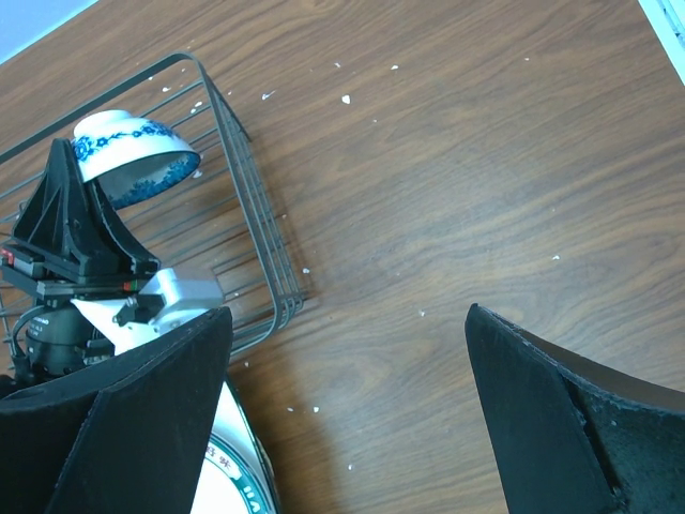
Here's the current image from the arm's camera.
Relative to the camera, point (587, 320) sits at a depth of 36.3 cm.
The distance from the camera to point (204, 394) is 12.3 cm.
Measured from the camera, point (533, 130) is 38.3 cm away.
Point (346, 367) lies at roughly 41.3 cm from the camera.
